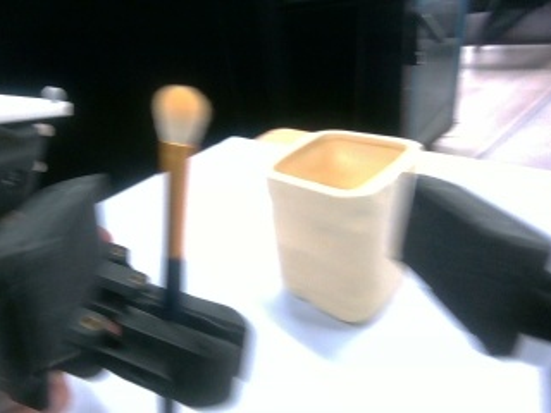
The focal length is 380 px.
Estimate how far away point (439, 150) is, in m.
1.931
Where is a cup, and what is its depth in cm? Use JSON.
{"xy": [340, 176], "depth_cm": 29.6}
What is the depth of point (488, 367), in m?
0.221
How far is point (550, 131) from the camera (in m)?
1.891
